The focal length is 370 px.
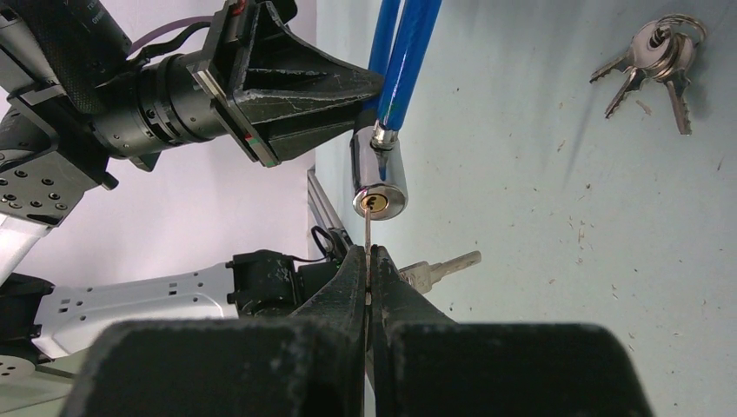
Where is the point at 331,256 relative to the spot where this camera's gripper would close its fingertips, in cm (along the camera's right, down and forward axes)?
(-5.6, 4.9, 38.3)

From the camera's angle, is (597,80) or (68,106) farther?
(68,106)

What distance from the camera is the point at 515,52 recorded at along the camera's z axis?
0.184 meters

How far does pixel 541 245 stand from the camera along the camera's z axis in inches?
7.06

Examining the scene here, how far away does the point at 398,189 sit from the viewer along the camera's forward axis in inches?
5.85

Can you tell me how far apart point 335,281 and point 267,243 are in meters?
0.737

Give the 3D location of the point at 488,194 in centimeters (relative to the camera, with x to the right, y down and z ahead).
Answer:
(6.7, -0.9, 21.5)

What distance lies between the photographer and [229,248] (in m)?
0.778

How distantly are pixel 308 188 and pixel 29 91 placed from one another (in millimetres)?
566

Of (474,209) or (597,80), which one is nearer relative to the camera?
(597,80)

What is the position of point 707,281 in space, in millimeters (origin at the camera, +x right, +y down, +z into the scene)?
(104, 22, 115)

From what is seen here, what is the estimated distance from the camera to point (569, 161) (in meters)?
0.160

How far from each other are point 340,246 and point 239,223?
0.335 meters

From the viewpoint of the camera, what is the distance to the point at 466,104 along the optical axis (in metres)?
0.228

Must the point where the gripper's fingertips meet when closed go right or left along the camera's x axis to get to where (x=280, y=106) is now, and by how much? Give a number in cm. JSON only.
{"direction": "left", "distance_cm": 5.0}

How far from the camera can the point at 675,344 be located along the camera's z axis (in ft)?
0.411

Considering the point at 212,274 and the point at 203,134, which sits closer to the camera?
the point at 203,134

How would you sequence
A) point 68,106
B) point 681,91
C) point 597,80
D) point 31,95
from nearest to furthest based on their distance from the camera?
point 681,91, point 597,80, point 31,95, point 68,106

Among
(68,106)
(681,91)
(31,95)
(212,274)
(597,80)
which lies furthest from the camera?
(212,274)

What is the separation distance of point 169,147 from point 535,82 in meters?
0.233

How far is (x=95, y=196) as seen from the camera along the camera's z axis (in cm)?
63.8

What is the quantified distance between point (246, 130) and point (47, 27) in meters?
0.112

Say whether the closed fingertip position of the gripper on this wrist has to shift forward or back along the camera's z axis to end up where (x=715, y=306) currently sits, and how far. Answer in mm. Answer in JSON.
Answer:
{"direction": "back", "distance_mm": 36}

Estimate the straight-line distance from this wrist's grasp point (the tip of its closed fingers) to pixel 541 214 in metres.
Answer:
0.087

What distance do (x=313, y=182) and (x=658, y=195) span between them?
619mm

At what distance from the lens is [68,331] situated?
380 millimetres

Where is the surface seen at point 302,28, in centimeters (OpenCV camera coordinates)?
(-11.4, -30.3, 62.0)
